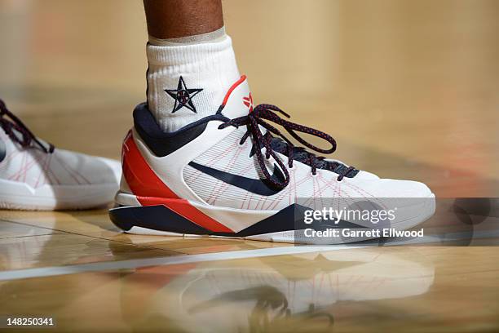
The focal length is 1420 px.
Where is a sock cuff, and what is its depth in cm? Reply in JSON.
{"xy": [190, 53], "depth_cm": 140.5}
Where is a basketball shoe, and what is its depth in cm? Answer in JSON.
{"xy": [245, 176], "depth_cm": 140.4}
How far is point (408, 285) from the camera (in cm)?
121.4
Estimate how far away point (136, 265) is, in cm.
129.5
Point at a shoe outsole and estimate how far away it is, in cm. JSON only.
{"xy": [280, 220], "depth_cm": 138.9}
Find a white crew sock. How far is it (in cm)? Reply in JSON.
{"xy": [195, 75], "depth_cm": 141.2}
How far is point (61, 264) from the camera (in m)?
1.304
